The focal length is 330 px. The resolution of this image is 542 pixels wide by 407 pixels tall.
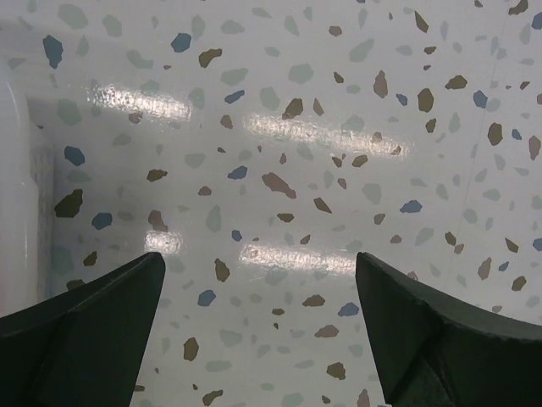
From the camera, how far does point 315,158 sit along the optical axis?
0.263 meters

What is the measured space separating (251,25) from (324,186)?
134mm

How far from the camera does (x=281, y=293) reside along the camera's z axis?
0.896ft

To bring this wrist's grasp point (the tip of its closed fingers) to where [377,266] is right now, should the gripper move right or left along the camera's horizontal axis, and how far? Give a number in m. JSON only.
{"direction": "right", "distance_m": 0.046}

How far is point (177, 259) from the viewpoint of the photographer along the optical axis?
259 millimetres

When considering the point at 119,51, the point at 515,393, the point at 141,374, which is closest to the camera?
the point at 515,393

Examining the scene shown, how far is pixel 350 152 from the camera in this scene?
26.6 centimetres

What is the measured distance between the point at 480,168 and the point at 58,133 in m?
0.338

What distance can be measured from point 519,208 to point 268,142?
0.232 metres

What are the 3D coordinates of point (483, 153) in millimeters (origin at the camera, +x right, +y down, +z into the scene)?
(178, -45, 281)

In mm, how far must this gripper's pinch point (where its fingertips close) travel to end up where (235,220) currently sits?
116

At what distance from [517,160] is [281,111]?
0.211 m

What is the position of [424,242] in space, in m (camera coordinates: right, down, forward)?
(0.128, 0.032, 0.284)

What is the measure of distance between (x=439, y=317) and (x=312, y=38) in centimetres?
23.2

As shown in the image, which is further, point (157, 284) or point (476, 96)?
point (476, 96)

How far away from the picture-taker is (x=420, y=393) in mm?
86

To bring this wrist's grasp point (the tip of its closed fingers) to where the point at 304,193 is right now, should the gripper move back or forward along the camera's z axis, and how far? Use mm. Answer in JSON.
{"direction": "forward", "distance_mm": 117}

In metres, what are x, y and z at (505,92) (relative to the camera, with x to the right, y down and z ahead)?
(0.194, -0.096, 0.277)

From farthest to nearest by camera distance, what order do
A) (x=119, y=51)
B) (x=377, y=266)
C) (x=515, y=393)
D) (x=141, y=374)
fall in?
(x=141, y=374)
(x=119, y=51)
(x=377, y=266)
(x=515, y=393)

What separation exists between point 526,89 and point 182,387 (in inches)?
15.11

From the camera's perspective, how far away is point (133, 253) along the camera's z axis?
0.254 meters

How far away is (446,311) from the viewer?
0.083 m

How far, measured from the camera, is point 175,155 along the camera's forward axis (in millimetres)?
249

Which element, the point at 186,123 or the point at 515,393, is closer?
the point at 515,393

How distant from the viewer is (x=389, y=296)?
4.25 inches

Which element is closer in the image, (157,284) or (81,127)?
(157,284)

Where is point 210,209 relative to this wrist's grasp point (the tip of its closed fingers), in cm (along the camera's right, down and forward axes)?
(-4.3, -2.2, 10.9)
